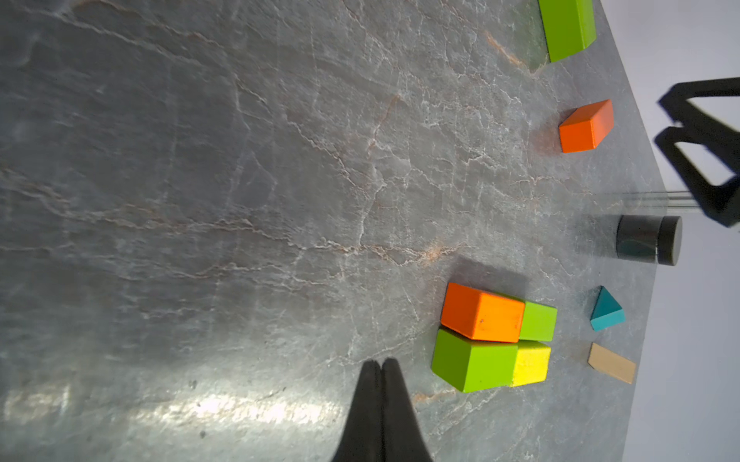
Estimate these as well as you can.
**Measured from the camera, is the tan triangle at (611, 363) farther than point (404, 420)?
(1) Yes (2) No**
(1)

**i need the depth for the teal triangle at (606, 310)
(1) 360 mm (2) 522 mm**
(1)

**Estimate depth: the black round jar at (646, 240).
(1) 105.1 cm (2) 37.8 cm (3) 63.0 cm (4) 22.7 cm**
(2)

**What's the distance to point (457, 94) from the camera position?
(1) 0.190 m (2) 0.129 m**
(1)

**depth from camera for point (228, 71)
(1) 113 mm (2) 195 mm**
(1)

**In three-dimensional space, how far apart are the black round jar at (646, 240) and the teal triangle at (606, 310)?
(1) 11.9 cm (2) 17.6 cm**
(1)

